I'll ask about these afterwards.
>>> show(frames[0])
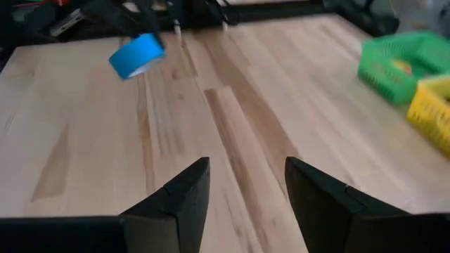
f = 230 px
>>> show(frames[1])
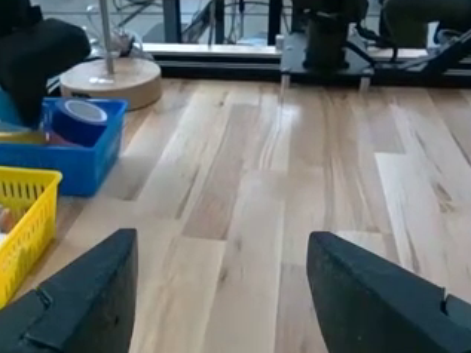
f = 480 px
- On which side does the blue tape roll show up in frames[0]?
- Left
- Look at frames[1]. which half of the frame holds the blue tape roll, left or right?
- Left
